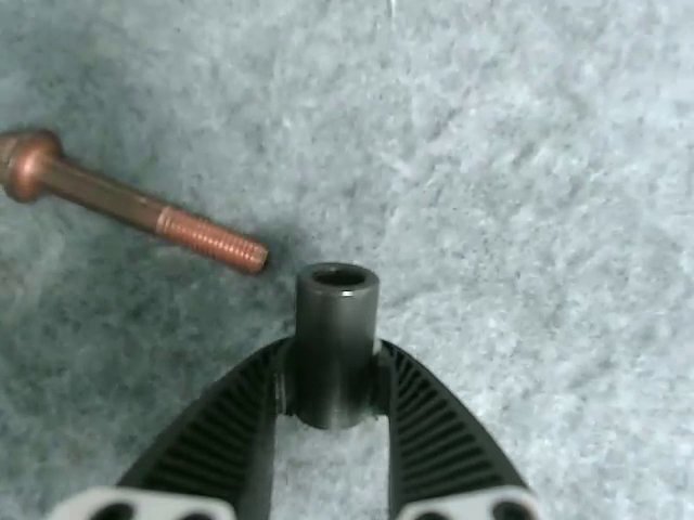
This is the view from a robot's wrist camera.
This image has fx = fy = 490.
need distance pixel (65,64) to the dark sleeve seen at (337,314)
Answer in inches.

roughly 4.5 in

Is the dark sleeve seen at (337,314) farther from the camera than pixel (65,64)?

No

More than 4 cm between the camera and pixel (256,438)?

Yes

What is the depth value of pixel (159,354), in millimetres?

Depth: 131 mm.

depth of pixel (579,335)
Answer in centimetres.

14.5 cm from the camera.

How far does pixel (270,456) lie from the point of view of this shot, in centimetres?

I'd estimate 9.9 cm.

